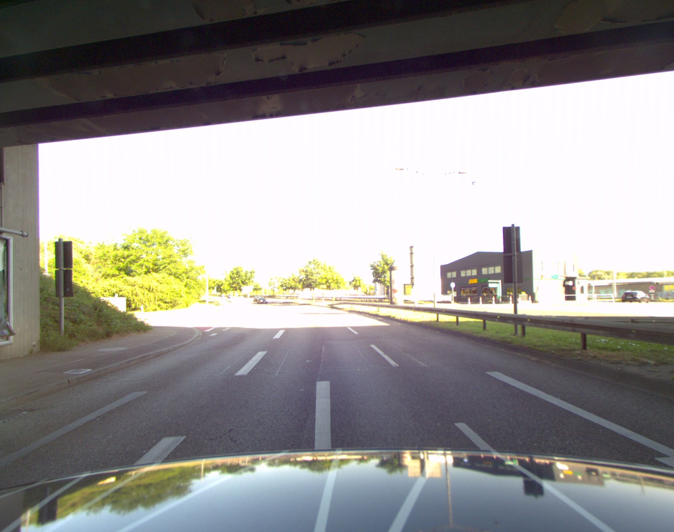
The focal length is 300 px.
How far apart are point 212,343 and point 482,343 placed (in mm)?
10239

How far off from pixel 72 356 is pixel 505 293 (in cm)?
4888

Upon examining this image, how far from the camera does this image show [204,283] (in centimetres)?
5807

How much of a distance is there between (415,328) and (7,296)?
1395cm

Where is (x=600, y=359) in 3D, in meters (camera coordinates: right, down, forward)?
(5.46, 1.94, 6.01)

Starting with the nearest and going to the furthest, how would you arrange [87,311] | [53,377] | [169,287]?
[53,377]
[87,311]
[169,287]

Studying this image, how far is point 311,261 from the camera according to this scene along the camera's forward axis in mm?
62189

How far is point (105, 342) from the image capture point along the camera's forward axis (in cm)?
1094

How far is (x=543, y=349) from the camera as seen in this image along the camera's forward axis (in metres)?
7.18

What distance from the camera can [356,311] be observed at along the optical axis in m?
30.2

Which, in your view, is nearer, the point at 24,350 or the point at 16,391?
the point at 16,391

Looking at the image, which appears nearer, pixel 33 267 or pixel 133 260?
pixel 33 267

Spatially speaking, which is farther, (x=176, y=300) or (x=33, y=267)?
(x=176, y=300)

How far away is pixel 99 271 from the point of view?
5155 cm

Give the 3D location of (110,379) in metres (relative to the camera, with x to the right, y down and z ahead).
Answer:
(-5.24, 2.64, 6.79)

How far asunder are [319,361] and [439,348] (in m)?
3.80

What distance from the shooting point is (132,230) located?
183 feet

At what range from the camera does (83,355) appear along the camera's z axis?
347 inches

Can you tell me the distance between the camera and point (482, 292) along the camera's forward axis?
1910 inches

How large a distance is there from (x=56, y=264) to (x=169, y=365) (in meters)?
5.26

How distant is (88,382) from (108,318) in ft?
26.6

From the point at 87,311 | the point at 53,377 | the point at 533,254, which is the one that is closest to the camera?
the point at 53,377

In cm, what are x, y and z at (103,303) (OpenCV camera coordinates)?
(-1068, 175, 1383)
